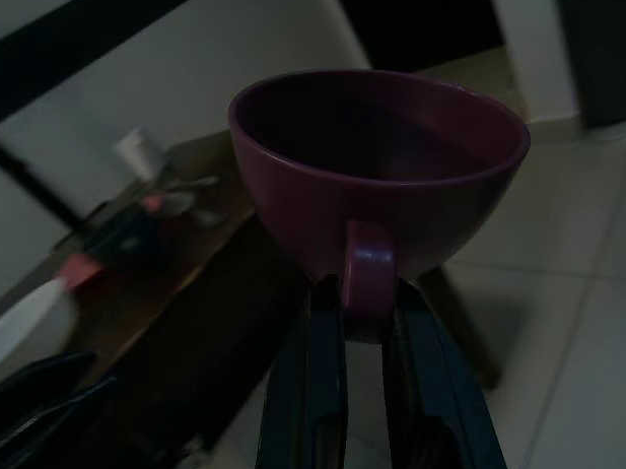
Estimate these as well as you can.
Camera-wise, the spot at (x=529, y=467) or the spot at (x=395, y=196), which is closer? The spot at (x=395, y=196)
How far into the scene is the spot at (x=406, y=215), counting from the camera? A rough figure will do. 0.10 metres
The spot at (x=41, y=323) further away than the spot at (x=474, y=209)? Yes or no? Yes
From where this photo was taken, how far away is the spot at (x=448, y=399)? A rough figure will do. 0.07 metres
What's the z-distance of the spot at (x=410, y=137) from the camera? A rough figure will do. 0.17 metres
